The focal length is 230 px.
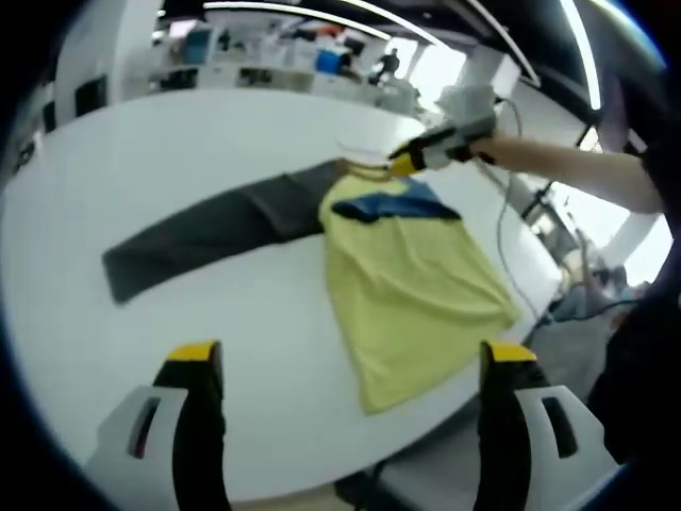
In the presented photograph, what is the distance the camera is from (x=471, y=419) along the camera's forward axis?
19.0 cm

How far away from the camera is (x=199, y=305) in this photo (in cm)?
19.1

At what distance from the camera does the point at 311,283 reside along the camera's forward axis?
0.26m

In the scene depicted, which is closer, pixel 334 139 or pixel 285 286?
pixel 285 286

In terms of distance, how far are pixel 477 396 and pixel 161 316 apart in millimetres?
384

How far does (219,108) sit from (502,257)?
902 mm

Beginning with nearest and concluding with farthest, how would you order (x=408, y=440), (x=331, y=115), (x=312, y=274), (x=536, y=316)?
(x=408, y=440) < (x=312, y=274) < (x=536, y=316) < (x=331, y=115)

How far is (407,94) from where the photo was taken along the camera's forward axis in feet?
6.34

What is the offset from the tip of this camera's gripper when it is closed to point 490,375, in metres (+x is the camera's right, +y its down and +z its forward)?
(0.065, 0.005, -0.050)

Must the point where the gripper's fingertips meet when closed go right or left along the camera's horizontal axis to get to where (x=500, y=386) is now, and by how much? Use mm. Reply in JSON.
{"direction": "right", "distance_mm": 65}

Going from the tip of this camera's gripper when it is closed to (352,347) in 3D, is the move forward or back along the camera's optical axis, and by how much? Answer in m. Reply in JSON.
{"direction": "forward", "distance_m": 0.093}

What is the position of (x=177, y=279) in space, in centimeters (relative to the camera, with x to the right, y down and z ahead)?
(-19.0, 3.3, 19.6)

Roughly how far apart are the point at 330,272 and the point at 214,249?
0.476 feet

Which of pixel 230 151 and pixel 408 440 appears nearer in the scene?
pixel 408 440

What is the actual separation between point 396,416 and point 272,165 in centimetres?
43.1

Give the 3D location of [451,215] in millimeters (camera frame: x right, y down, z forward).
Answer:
(223, -73, 453)

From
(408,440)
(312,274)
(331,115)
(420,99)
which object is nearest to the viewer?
(408,440)

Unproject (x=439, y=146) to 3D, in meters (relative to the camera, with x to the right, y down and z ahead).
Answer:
(0.128, -0.144, 0.276)

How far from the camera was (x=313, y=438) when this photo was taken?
0.15 m

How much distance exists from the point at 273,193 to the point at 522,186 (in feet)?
8.03

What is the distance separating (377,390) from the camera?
195mm

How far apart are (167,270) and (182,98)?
79.5 centimetres

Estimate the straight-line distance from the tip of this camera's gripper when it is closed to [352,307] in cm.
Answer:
12.6

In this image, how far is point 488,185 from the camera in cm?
82.8

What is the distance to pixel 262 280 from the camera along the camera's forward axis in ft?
0.78

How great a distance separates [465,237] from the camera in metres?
0.43

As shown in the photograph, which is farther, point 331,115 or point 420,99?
point 420,99
